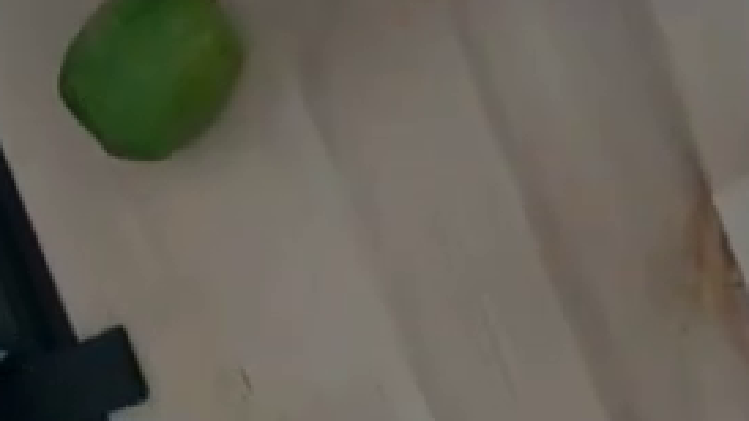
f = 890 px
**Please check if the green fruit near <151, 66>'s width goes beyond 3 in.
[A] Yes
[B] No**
B

